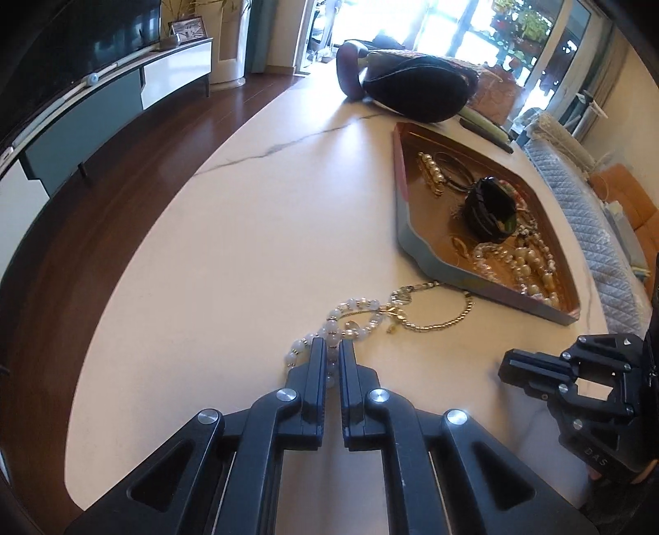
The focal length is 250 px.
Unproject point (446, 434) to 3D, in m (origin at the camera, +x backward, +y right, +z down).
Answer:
(-0.060, 0.035, 0.047)

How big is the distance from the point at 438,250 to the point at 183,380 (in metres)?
0.20

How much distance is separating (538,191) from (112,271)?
107.1 cm

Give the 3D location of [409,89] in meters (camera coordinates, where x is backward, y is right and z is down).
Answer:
(-0.277, 0.113, -0.273)

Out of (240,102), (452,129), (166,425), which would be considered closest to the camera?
(166,425)

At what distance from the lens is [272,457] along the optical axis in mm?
54

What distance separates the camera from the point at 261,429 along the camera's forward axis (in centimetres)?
6.3

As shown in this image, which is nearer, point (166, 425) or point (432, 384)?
point (166, 425)

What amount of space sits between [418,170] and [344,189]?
104 mm

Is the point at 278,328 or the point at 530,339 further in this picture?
the point at 530,339

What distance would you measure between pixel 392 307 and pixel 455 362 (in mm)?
56

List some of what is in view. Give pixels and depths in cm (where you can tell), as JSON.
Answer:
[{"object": "black hat", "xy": [416, 89], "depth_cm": 27.3}, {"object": "gold chain bracelet", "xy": [441, 321]}, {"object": "black cuff", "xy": [490, 212]}, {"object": "copper floor", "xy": [436, 223], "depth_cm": 20.6}, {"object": "white bead bracelet", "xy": [354, 319]}, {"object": "curved maroon handle", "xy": [348, 62], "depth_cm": 25.9}]

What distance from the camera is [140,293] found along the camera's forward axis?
124 millimetres

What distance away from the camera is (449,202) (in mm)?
230

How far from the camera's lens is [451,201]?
0.23 metres

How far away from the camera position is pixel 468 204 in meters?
0.21

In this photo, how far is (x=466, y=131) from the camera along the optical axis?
1.319 ft

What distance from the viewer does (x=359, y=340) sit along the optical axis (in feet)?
0.46
